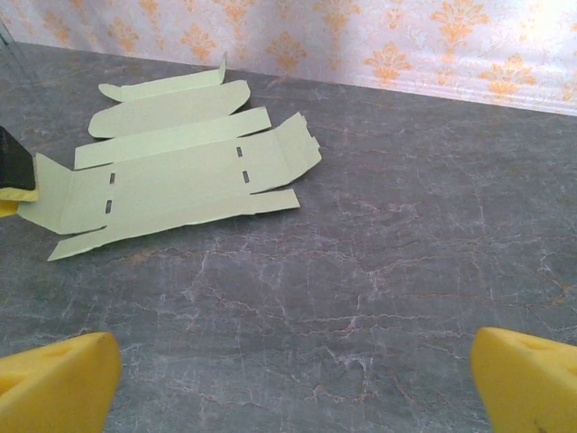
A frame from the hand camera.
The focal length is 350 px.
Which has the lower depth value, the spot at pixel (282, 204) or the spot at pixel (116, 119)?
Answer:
the spot at pixel (282, 204)
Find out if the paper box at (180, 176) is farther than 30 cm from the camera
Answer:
yes
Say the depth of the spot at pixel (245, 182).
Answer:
about 37.6 cm
